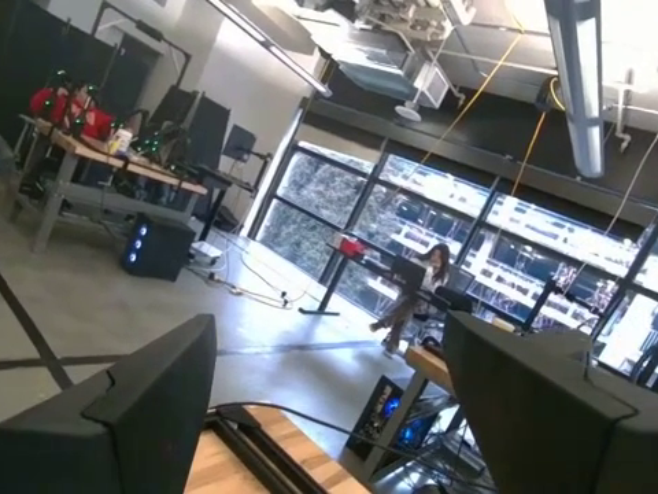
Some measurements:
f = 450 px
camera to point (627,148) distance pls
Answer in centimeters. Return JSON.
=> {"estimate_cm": 407.3}
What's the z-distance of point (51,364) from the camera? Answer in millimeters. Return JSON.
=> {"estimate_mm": 1997}
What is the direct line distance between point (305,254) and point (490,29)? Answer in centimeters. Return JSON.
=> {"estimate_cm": 289.9}
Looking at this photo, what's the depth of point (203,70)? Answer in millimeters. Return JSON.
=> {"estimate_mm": 4450}
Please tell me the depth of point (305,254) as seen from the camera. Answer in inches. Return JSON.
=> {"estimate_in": 207.5}
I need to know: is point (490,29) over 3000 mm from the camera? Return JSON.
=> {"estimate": true}
